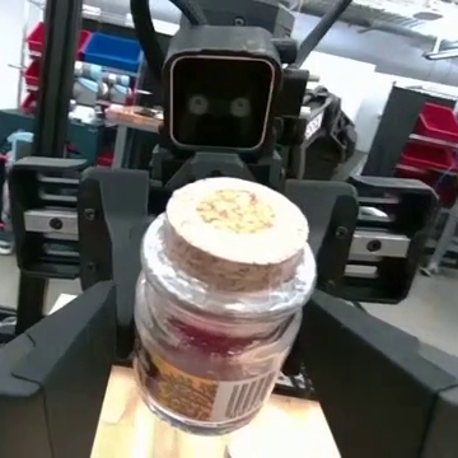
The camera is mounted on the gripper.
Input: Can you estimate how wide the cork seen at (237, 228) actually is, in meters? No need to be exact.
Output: The span of the cork seen at (237, 228) from edge to edge is 0.03 meters.
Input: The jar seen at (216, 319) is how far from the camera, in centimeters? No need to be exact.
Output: From where the picture was taken, the jar seen at (216, 319) is about 8 centimeters away.
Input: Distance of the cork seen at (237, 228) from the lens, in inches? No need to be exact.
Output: The cork seen at (237, 228) lies at roughly 3 inches from the camera.
